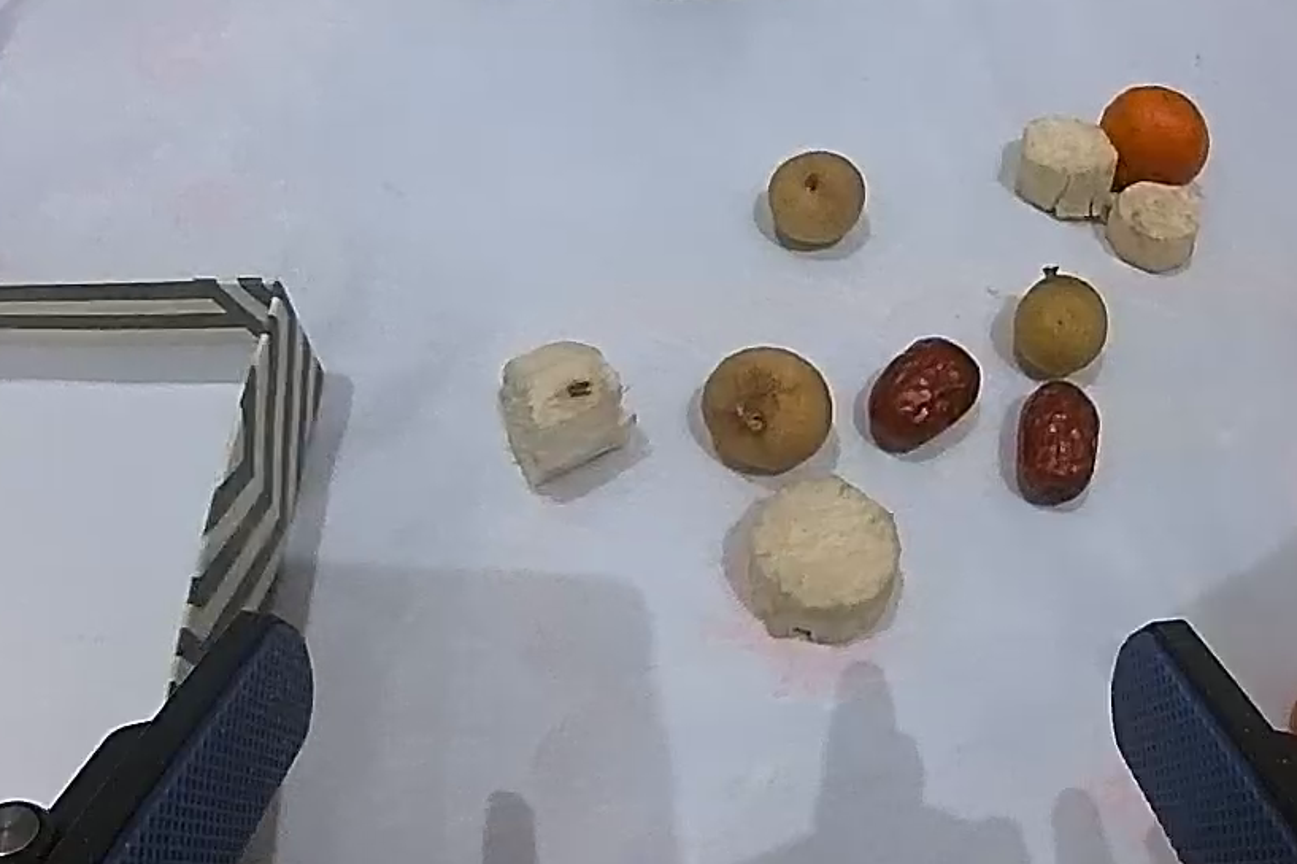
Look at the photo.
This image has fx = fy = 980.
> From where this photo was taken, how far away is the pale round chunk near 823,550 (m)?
Approx. 0.186 m
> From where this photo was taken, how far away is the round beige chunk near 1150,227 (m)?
Approx. 0.247 m
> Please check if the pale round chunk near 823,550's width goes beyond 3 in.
No
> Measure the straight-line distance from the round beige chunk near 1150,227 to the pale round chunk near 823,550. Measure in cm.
Approx. 13.7 cm
